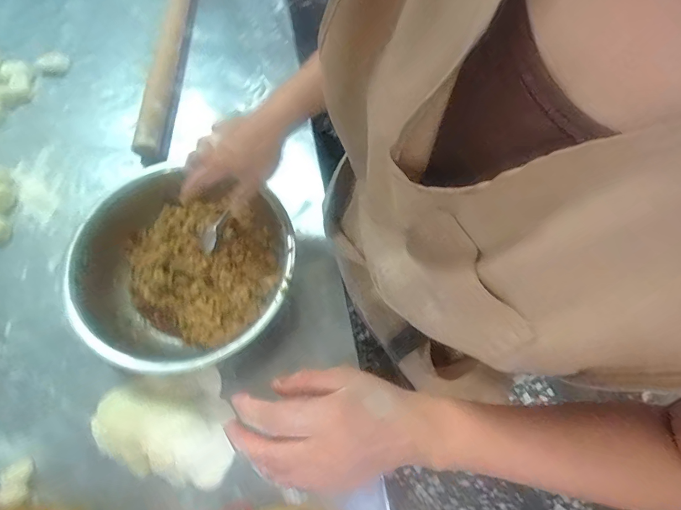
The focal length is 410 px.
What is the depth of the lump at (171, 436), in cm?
48.7
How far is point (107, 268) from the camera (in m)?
0.483
